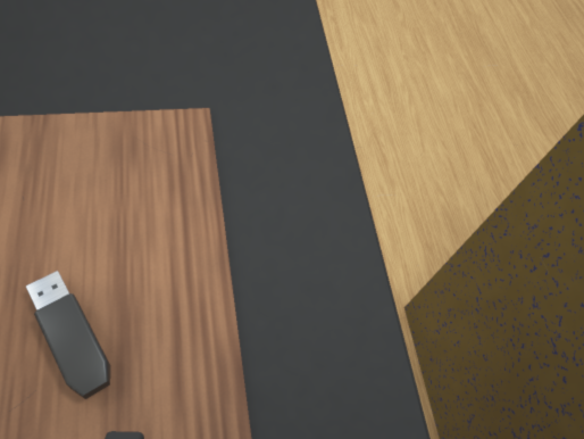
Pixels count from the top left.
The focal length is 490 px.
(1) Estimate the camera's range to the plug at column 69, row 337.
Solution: It's roughly 16.8 cm from the lens.
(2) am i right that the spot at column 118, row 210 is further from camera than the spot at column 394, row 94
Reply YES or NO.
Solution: NO.
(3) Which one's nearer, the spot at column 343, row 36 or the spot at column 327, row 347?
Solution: That's the spot at column 327, row 347.
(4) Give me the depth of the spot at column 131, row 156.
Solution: Roughly 22.2 cm.
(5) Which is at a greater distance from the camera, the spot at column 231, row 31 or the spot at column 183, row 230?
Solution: The more distant is the spot at column 231, row 31.
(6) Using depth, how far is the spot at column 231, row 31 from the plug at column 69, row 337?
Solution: Around 19.0 cm, point to point.
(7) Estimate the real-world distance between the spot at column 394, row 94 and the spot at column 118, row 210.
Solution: roughly 110.0 cm
